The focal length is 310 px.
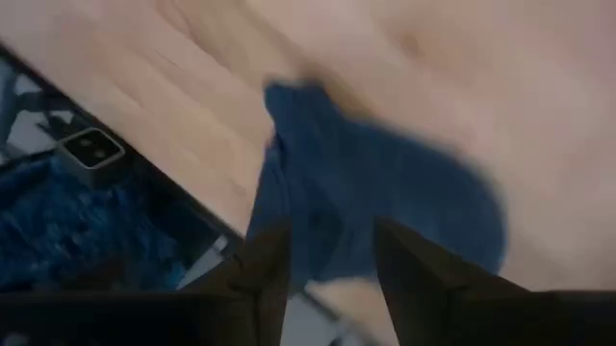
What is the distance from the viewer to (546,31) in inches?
6.77

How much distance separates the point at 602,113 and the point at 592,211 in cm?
6.8

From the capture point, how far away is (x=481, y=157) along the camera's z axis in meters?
0.215

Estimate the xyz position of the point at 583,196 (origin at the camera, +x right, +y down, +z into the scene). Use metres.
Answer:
(0.183, 0.014, 0.203)

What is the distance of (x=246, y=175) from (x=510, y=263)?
0.781 feet

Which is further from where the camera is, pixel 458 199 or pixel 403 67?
pixel 458 199

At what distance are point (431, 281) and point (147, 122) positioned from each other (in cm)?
32.6

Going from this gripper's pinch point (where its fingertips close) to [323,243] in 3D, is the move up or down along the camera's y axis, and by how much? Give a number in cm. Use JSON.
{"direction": "down", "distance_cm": 4.8}

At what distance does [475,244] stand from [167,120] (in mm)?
299

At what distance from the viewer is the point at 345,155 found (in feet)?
0.836

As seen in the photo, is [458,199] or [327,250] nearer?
[458,199]

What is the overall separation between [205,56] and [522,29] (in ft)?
0.734

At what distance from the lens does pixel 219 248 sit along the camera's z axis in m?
0.361

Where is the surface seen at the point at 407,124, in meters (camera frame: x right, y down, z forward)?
(0.073, -0.037, 0.224)

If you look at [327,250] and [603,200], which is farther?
[327,250]

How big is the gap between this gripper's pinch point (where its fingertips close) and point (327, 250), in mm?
204

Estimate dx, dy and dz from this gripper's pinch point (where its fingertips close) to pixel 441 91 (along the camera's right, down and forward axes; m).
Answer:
(0.079, -0.074, 0.097)

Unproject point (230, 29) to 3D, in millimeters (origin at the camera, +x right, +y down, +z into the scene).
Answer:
(-58, -113, 240)

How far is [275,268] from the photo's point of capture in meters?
0.071

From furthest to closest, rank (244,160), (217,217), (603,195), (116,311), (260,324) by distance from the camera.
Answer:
(217,217)
(244,160)
(603,195)
(260,324)
(116,311)

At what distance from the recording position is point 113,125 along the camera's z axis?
34.2cm

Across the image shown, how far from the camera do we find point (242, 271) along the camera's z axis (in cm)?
6.5

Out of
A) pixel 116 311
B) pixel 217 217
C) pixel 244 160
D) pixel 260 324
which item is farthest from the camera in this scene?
pixel 217 217

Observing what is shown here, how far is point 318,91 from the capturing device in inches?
9.32

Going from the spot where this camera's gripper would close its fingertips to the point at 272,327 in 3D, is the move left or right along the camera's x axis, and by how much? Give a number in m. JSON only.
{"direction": "left", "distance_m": 0.018}

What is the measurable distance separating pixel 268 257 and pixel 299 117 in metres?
0.191

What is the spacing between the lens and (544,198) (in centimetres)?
21.3
